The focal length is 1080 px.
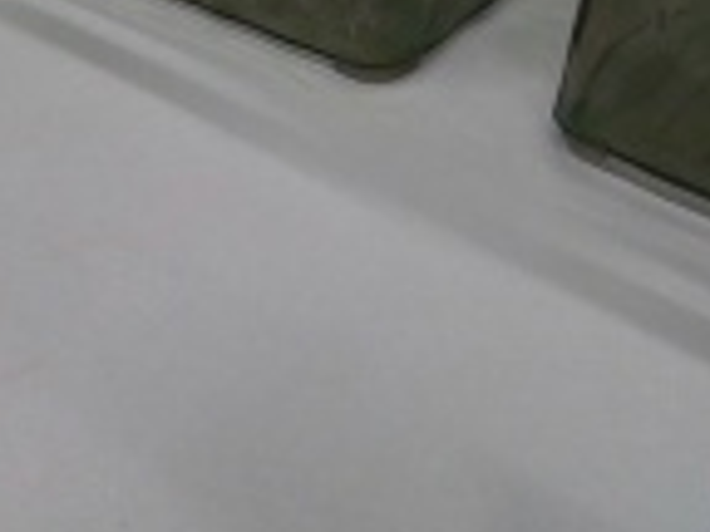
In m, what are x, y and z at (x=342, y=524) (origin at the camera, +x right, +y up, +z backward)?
(-0.002, -0.039, -0.162)

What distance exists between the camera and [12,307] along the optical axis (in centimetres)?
19.1

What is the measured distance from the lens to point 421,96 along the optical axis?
0.776 ft

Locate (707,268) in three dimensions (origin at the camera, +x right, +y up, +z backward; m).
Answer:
(0.057, -0.001, -0.202)

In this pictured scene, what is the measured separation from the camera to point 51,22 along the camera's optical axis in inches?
10.19

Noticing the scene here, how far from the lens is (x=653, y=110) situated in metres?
0.212

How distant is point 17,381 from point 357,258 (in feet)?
0.215

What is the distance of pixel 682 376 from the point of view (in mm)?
185

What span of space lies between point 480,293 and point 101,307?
0.218 feet

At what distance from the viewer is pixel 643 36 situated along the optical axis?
206mm

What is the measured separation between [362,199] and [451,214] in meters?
0.017

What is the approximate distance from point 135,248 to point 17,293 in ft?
0.079

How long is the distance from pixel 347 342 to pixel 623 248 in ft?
0.171

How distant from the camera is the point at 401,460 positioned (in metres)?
0.171

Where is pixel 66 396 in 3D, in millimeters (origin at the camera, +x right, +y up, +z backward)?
(-49, -22, -177)

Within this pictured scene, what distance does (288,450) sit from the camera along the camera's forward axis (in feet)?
0.561

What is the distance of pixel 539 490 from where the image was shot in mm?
168
